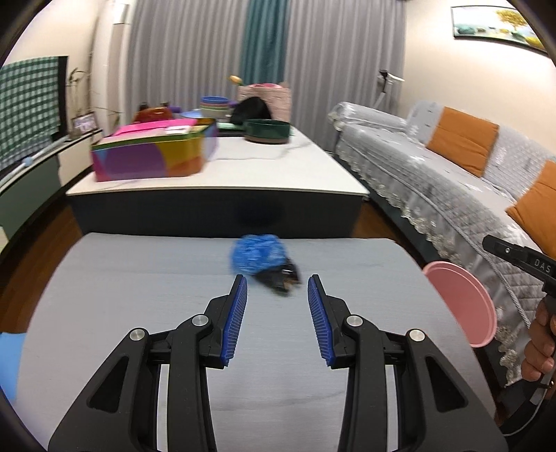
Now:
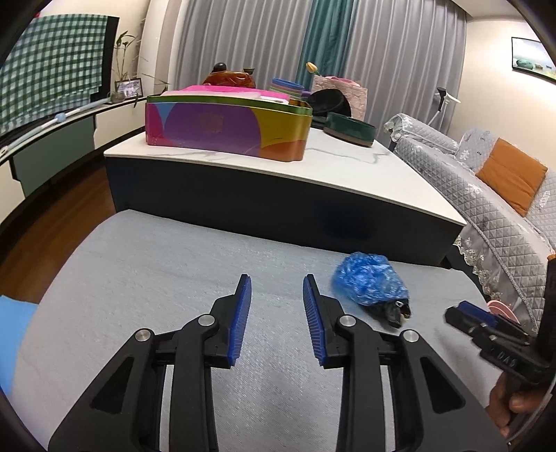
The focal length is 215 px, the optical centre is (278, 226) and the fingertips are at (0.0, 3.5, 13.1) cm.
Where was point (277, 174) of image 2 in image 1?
[180, 188]
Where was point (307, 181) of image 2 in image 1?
[204, 188]
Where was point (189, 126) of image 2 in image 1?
[119, 163]
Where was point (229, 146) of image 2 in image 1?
[147, 173]
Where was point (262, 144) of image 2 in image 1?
[167, 167]
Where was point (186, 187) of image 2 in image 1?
[125, 208]
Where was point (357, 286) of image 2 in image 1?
[245, 260]
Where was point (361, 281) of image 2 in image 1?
[248, 256]
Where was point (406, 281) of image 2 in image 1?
[305, 253]
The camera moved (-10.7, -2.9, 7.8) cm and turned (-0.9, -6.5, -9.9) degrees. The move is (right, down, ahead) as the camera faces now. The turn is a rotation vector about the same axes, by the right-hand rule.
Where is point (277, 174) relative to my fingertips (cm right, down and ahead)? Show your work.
In image 1: (180, 188)
Lens distortion: too large to triangulate
Depth by eye ≈ 23.8 cm
Right of the camera = (x - centre x) * depth / focal length = (277 - 278) * 23.8 / 215 = -0.1 cm
Down from the camera = (y - centre y) * depth / focal length = (174 - 226) * 23.8 / 215 = -5.8 cm
From the fingertips = (right, down, depth) - fingertips = (-0.1, -5.8, 23.8) - (0.0, 3.5, 13.1) = (-0.1, -9.3, 10.7) cm
Is that point where the fingertips would close? no
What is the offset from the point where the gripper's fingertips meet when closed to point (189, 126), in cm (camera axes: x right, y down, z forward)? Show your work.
In image 1: (119, 163)
Lens distortion: too large to triangulate
Depth by eye ≈ 24.2 cm
Right of the camera ≈ -11.7 cm
Down from the camera ≈ -13.3 cm
From the fingertips = (right, down, depth) - fingertips = (-11.7, -13.3, 24.2) - (0.0, 3.5, 13.1) = (-11.7, -16.8, 11.1) cm
Is that point where the fingertips would close? no
